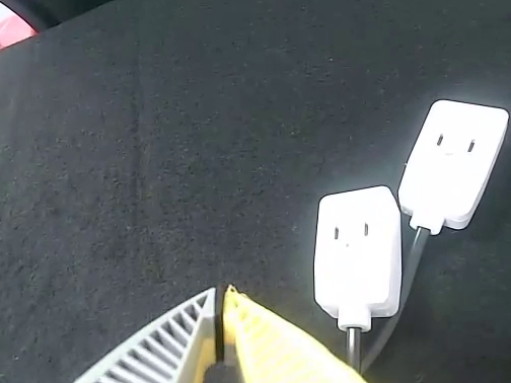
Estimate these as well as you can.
The actual length of the white plug seen at (357, 263) is close to 0.055 meters.
The width across the white plug seen at (357, 263) works out to 0.032 meters.
